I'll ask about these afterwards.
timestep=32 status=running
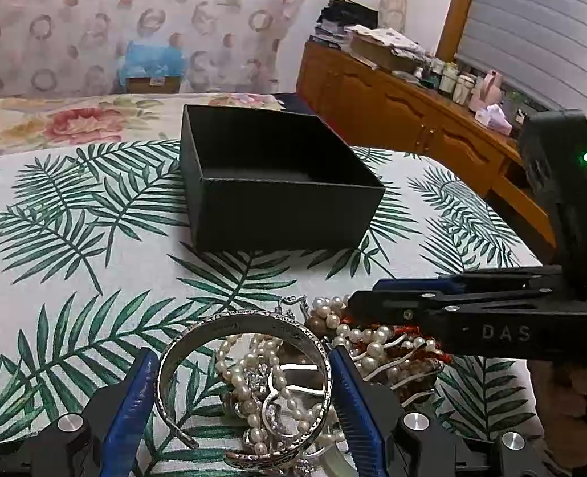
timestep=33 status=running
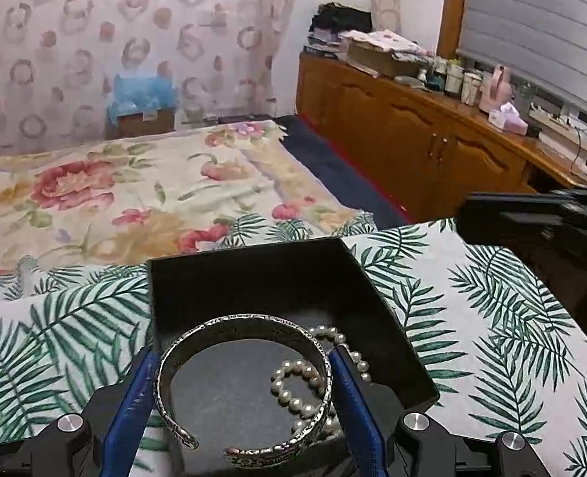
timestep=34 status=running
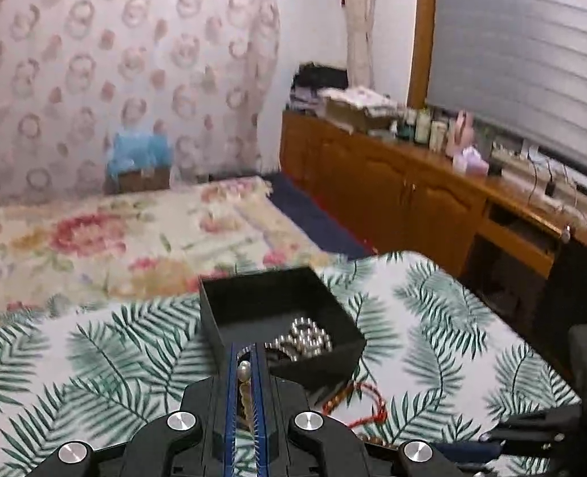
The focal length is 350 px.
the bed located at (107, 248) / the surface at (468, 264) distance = 141 cm
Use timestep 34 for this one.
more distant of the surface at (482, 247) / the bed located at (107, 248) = The surface at (482, 247)
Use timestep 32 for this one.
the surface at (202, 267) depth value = 21 cm
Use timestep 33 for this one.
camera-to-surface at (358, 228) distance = 80 cm
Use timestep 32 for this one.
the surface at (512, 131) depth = 134 cm
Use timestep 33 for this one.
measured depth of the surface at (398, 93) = 147 cm
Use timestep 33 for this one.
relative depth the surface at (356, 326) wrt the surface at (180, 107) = -163 cm
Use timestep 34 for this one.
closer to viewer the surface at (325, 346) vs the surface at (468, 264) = The surface at (325, 346)
